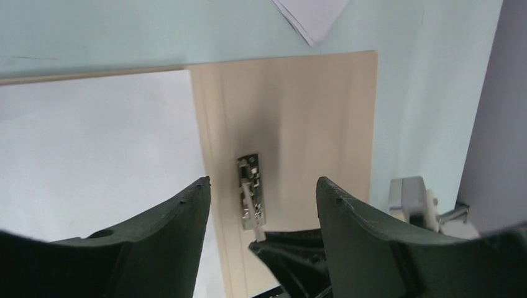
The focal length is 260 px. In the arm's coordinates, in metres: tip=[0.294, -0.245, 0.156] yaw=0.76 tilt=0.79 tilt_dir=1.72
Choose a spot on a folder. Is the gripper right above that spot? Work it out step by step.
Folder: at (311, 112)
Going straight down, the gripper lands at: (188, 135)
Offset right in the picture ≈ 0.157 m
Offset up in the picture ≈ 0.014 m
Picture right, in the arm's axes = (cos(yaw), sin(yaw)) = (cos(0.76), sin(0.76)) = (0.725, 0.689)
Picture up, in the arm's axes = (-sin(yaw), cos(yaw)) = (-0.689, 0.725)
Move = offset right * picture right + offset up * picture up = 0.157 * (0.725, 0.689) + 0.014 * (-0.689, 0.725) = (0.104, 0.118) m
Goal = tip + move = (0.294, -0.245) + (0.104, 0.118) = (0.398, -0.127) m
Length of the move = sqrt(0.104^2 + 0.118^2) = 0.157 m
Lined up (within 0.02 m)? 0.157 >= 0.02, so no
